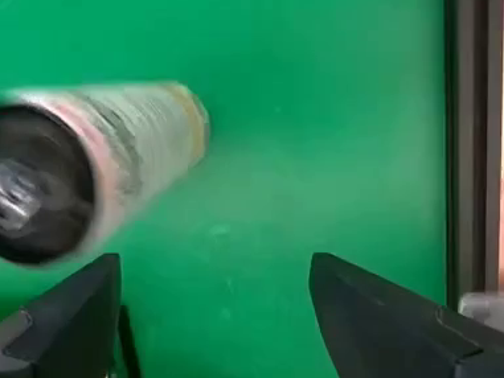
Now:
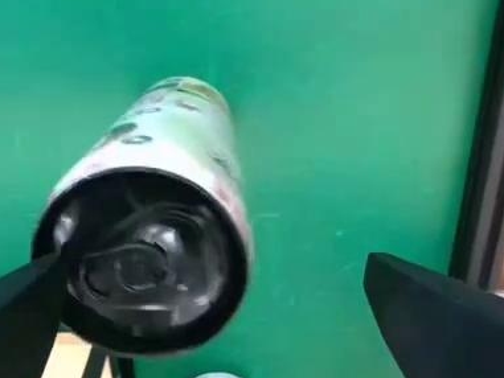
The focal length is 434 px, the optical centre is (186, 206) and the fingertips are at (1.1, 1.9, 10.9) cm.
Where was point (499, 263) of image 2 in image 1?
[493, 264]
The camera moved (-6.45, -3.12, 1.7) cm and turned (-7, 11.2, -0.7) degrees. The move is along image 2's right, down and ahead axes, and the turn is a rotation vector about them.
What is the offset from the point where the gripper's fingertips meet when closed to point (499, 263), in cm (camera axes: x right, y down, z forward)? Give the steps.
Same point in image 1: (493, 264)
Lens distortion: small
With the camera's turn undone = (493, 264) rotated by (7, -11.2, 0.7) degrees = (378, 210)
Parallax in x = 378 - 499 = -121 px
Pixels from centre = 378 - 186 = 192 px
Depth = (focal length · move right - pixels from centre · move ahead) / parallax = (434 · (-6.45) - 192 · 1.7) / (-121) = (-2799.3 - 326.4) / (-121) = -3125.7 / (-121) = 25.8 cm
Right of the camera ≈ 18.8 cm
Down from the camera ≈ 3.5 cm
Offset = (right, down, depth) - fingertips = (18.8, 3.5, 25.8) - (1.1, 1.9, 10.9) = (17.7, 1.6, 14.9) cm
Between the fingers? no
